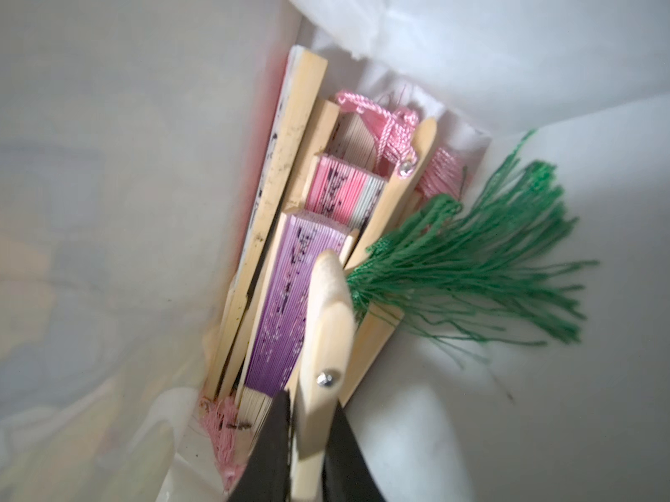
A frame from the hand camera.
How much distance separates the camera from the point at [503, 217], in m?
It's 0.102 metres away.
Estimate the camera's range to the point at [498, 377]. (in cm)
10.1 centimetres from the camera.
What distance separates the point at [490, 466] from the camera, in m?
About 0.099 metres from the camera.
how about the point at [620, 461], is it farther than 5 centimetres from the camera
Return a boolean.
True
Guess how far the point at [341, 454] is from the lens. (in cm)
The depth is 6.7 centimetres.
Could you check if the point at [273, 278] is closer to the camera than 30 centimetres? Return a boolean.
True
